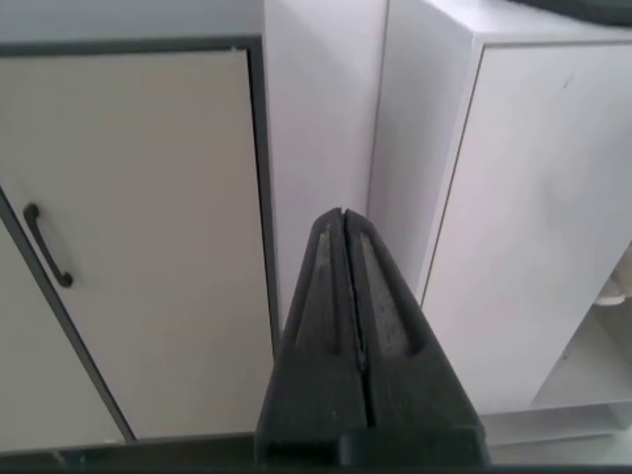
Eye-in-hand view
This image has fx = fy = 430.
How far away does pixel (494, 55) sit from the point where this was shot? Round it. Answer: 13 inches
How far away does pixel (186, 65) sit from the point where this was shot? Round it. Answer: 13 inches
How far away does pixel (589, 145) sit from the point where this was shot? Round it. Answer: 16 inches
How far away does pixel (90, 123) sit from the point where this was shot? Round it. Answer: 14 inches
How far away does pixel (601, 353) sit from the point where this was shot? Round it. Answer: 33 inches
